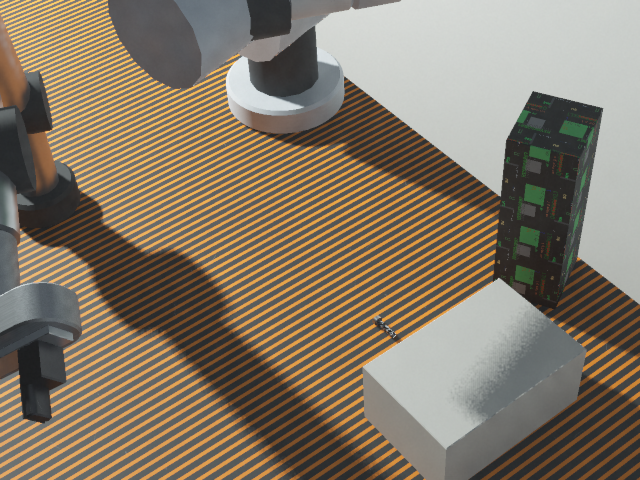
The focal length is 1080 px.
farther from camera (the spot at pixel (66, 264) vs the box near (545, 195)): The spot at pixel (66, 264).
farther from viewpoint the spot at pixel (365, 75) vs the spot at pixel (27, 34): The spot at pixel (365, 75).
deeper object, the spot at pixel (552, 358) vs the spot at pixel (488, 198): The spot at pixel (488, 198).
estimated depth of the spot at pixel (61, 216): 118.7 centimetres.
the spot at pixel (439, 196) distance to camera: 119.4 centimetres.
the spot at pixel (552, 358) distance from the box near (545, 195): 14.8 centimetres.
